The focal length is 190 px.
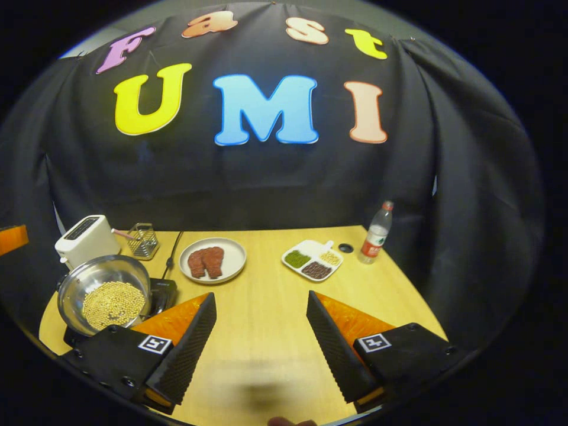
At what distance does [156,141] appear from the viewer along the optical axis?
56.6 centimetres

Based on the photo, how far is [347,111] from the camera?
603mm

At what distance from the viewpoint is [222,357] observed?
283 mm

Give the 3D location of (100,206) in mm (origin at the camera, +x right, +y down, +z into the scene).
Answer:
(-862, -43, 586)

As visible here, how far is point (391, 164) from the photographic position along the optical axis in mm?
706

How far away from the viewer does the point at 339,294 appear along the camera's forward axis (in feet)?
1.599

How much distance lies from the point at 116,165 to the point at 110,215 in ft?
0.916

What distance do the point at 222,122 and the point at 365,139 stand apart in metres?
0.550

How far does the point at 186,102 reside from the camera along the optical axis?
1.695ft

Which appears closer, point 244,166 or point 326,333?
point 326,333

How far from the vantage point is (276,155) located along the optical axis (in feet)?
2.188

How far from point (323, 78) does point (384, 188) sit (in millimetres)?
570

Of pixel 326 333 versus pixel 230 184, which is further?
pixel 230 184

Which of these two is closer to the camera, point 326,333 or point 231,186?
point 326,333

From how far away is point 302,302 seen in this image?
1.527 ft

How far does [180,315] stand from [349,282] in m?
0.541

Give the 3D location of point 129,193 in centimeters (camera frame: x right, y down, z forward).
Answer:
(-68.3, -10.5, 64.0)

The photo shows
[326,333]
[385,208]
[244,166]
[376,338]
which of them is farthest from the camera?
[244,166]

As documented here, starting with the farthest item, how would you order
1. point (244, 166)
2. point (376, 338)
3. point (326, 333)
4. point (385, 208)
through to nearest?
point (244, 166) → point (385, 208) → point (326, 333) → point (376, 338)

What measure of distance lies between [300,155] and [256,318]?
621 mm

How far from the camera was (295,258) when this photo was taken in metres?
0.623

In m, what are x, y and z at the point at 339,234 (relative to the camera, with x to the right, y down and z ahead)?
(0.244, 0.101, 0.793)

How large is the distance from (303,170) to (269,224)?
11.58 inches
